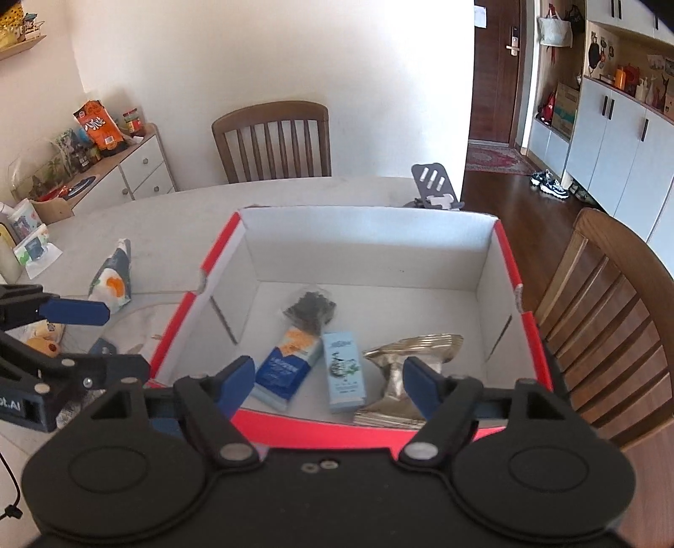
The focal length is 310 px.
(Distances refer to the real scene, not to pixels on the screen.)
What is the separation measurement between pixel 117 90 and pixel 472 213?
144.5 centimetres

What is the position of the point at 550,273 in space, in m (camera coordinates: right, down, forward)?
(1.154, -0.077, 1.356)

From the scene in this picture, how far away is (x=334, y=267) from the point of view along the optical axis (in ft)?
1.188

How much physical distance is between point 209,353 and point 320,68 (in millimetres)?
1069

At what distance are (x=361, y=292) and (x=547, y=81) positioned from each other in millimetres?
2875

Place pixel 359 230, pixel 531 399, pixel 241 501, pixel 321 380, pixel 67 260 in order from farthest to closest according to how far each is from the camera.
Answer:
1. pixel 67 260
2. pixel 359 230
3. pixel 321 380
4. pixel 531 399
5. pixel 241 501

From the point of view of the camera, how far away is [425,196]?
1.361 feet

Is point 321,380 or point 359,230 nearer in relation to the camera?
point 321,380

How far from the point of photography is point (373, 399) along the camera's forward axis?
0.903ft

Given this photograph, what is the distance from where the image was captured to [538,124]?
199.9 cm

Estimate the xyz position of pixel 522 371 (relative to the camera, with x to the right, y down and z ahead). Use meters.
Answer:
(0.141, 0.061, 0.194)

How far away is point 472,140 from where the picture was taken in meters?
2.508

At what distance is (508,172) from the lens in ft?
6.918

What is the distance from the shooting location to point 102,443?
0.155 ft

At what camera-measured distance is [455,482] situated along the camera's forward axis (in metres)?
0.045

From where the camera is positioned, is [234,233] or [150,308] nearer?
[234,233]

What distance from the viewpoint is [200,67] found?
0.891 m

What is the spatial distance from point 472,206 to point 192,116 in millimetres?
1648

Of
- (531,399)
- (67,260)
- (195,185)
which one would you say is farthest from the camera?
(195,185)

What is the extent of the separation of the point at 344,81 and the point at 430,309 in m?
0.990

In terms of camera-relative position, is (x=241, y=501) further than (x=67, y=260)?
No

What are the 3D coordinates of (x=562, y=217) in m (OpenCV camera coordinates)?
(1.590, -0.488, 1.681)

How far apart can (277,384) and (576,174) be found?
249.6 cm
